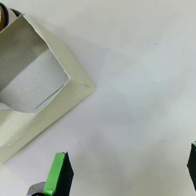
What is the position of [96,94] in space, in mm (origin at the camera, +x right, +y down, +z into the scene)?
(-2, -5, 247)

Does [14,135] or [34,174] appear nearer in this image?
[14,135]

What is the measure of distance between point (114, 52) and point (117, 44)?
0.011 meters

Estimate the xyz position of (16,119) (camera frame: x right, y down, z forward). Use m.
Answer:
(-0.072, 0.018, 0.171)

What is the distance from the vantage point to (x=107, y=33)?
0.250 meters

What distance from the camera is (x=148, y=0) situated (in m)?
0.241

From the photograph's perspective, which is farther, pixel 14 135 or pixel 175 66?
pixel 175 66

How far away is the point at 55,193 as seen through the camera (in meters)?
0.100

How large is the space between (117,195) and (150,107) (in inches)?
4.47

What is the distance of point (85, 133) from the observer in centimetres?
24.6

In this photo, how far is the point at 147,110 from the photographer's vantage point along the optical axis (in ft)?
0.759

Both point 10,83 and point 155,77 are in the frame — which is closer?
point 155,77

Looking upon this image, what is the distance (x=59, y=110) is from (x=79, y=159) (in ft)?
0.224

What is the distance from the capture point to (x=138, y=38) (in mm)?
240

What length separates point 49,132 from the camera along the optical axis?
0.257m

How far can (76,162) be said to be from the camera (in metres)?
0.245

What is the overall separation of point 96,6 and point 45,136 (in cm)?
18.2
